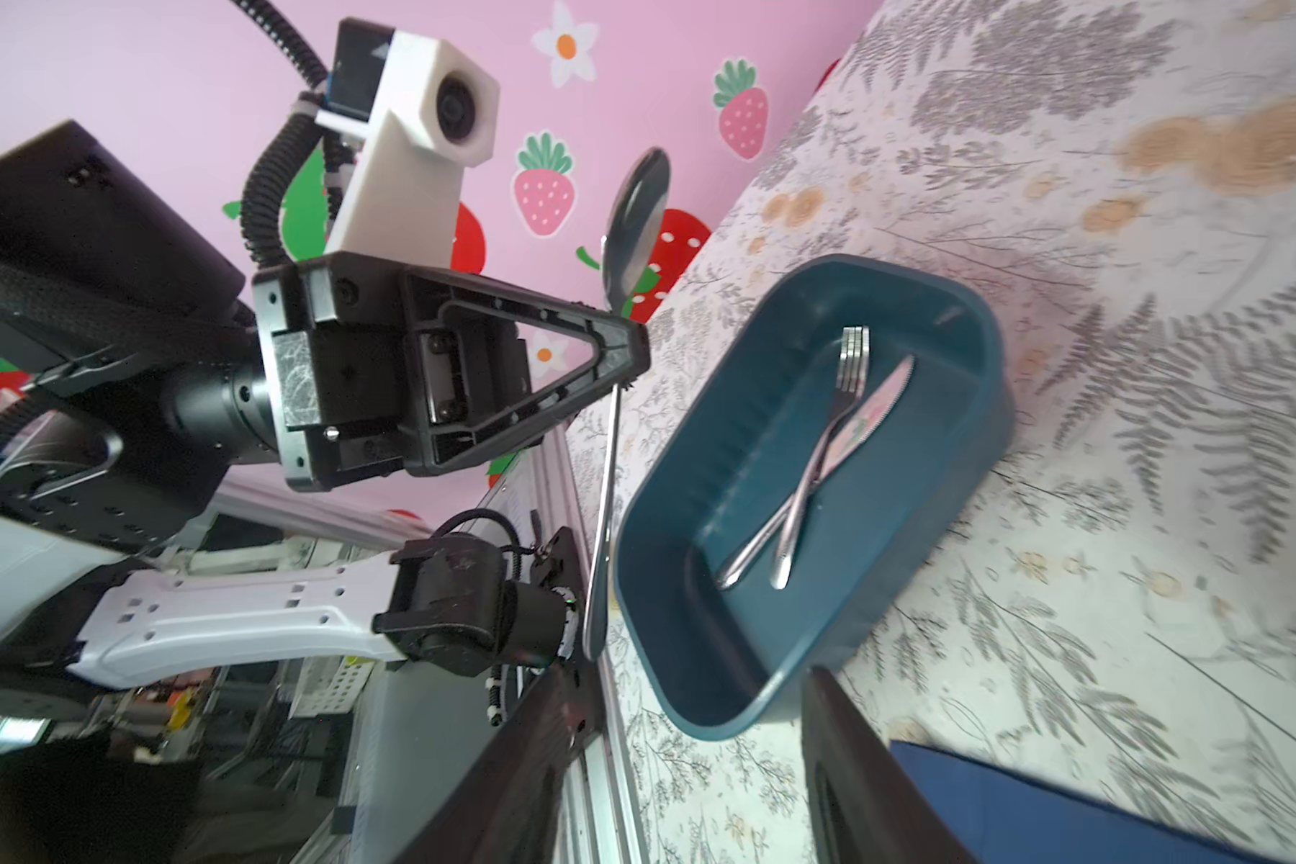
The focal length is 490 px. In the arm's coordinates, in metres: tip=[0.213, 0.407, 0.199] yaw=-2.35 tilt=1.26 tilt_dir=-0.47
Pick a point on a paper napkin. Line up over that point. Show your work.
Paper napkin: pixel (1049, 808)
Spot straight below the gripper: (984, 763)
Gap right in the image ≈ 0.018 m
Gap up in the image ≈ -0.015 m
Image right, in the arm's axes = (cos(yaw), sin(yaw)) = (cos(-2.35), sin(-2.35)) = (-0.703, -0.711)
Image up, in the arm's axes = (-sin(yaw), cos(yaw)) = (0.711, -0.703)
Move = gap right * image right + gap up * image up = 0.018 * (-0.703, -0.711) + (-0.015) * (0.711, -0.703) = (-0.023, -0.002) m
New position = tip + move = (0.213, 0.407) + (-0.023, -0.002) = (0.190, 0.405) m
Length of the move = sqrt((-0.023)^2 + (-0.002)^2) = 0.023 m
Lined up before moving (within 0.02 m)? 0.023 >= 0.02, so no
